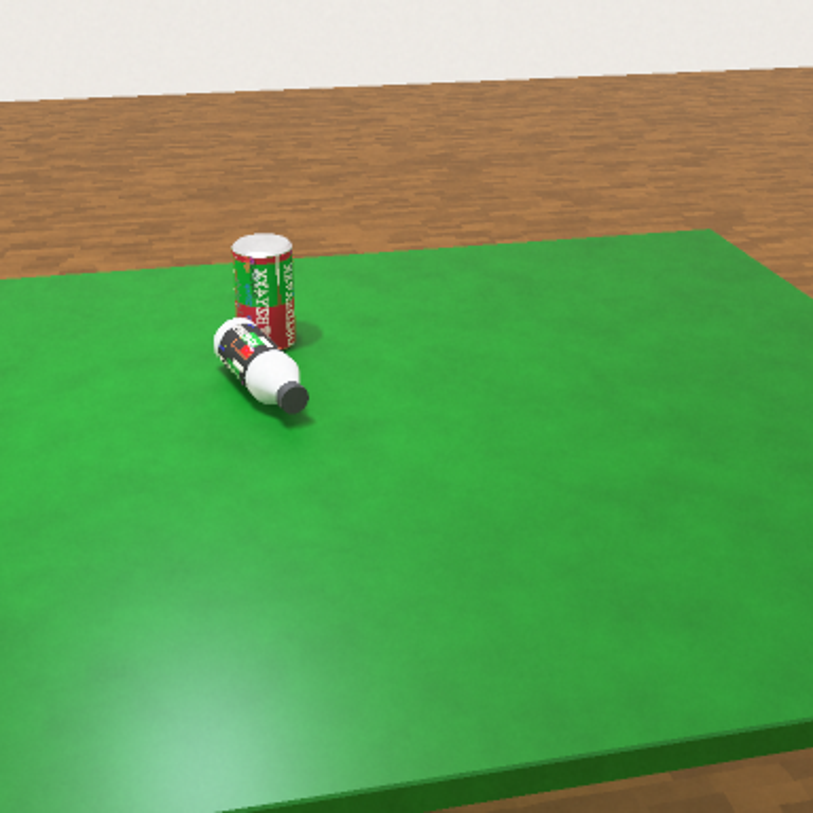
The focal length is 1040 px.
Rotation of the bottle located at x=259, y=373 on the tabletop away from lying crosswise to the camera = 60 degrees
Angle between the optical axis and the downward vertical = 61 degrees
